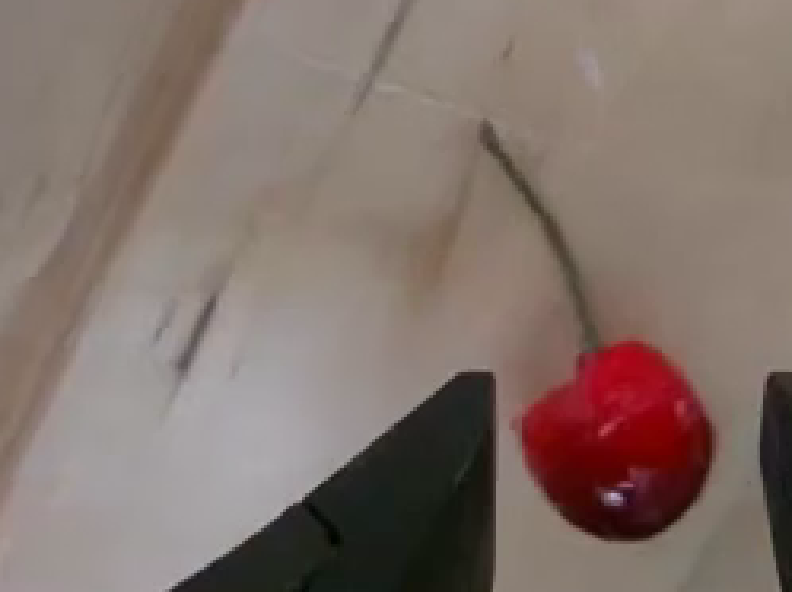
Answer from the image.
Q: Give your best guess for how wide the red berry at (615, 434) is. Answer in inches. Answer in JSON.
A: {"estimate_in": 0.8}
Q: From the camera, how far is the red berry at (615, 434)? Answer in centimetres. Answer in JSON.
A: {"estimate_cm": 11.6}
